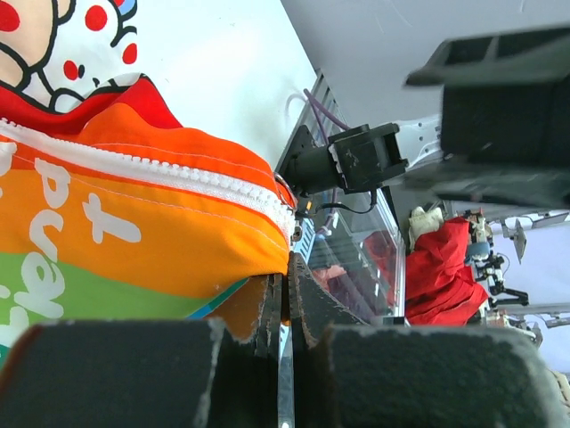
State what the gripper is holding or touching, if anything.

The gripper is pinching the end of a colorful fabric pouch.

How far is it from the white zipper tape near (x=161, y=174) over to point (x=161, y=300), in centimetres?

around 4.4cm

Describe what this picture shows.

A black gripper grasps an orange, red and green zippered pouch with white lettering over a white surface with a cartoon print, while other robotic equipment, a clear container and red fabric appear in the background.

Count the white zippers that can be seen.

One white zipper.

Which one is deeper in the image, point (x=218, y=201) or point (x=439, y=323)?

point (x=439, y=323)

